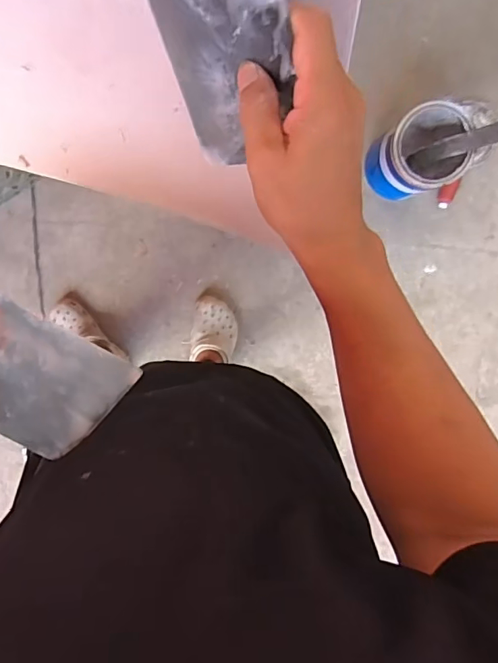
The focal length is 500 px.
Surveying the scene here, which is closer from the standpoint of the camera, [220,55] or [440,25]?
[220,55]

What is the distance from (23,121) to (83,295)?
0.89m

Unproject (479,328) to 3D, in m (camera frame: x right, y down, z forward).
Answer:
(0.580, -0.006, 1.338)

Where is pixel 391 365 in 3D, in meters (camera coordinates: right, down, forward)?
(0.086, 0.021, 0.319)

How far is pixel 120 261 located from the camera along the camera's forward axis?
1.25 meters

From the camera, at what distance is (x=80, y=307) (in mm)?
1217

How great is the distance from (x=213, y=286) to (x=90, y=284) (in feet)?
1.01

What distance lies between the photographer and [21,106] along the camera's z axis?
1.183 ft

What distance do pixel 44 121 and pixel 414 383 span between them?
324 mm

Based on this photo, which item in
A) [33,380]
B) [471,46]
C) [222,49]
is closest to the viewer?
[222,49]

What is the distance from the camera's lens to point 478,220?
4.206ft

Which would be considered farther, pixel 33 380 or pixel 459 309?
pixel 459 309

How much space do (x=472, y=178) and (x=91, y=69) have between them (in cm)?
115.7

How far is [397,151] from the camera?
41.29 inches

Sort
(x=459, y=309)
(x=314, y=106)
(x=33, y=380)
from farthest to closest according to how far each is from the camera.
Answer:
(x=459, y=309) > (x=33, y=380) > (x=314, y=106)

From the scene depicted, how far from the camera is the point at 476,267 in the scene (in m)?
1.30

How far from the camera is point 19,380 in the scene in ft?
1.13

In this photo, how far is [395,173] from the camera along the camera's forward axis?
1.09 m

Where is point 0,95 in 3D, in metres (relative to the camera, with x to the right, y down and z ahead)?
(-0.183, -0.174, 0.355)

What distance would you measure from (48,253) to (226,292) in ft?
1.50

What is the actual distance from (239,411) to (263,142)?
0.21 meters

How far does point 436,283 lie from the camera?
1331 millimetres

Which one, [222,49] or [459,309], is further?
[459,309]
